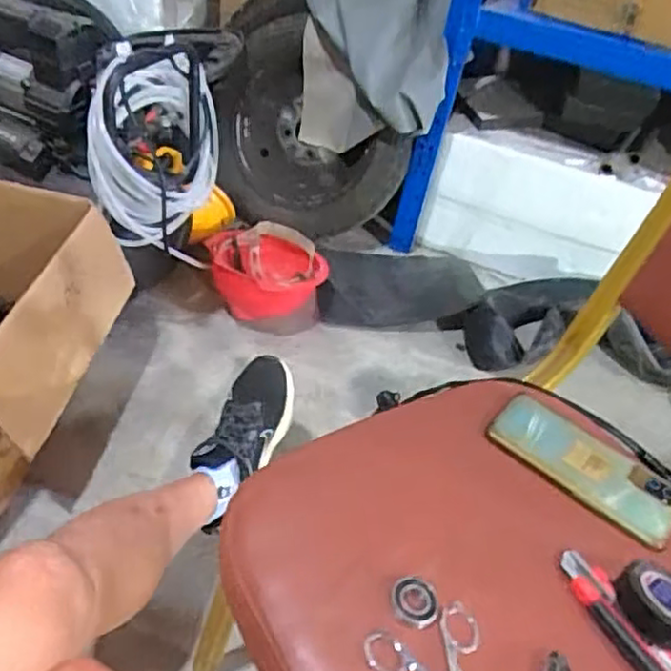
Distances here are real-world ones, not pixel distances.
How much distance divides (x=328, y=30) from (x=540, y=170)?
51.0 cm

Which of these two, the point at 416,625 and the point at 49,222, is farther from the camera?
the point at 49,222

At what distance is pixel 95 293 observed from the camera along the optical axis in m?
0.988

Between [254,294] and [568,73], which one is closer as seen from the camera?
[254,294]

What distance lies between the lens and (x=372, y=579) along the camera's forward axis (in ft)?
1.672

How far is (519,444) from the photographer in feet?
2.070

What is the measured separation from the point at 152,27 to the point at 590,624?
139.6cm

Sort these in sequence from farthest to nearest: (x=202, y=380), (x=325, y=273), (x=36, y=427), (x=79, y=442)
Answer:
(x=325, y=273) > (x=202, y=380) > (x=79, y=442) > (x=36, y=427)

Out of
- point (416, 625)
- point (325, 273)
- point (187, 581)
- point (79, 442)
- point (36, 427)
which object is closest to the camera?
point (416, 625)

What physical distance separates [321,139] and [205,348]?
21.31 inches

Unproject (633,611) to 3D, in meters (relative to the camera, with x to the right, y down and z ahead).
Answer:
(0.213, 0.199, 0.521)

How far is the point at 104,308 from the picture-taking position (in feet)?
3.264

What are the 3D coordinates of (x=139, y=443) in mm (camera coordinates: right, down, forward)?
(-314, 173, 1087)

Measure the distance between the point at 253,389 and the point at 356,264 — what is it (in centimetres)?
66.4

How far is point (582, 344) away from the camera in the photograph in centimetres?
76.4

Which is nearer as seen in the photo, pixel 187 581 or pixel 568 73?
pixel 187 581

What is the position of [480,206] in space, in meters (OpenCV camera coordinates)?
(0.310, -0.278, 1.508)

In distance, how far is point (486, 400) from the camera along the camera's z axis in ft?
2.210

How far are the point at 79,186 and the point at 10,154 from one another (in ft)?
0.431

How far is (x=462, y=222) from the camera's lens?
154.4cm

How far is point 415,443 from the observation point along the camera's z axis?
616 mm

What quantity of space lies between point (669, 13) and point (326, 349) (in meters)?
0.776

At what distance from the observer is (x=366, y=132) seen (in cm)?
140.9
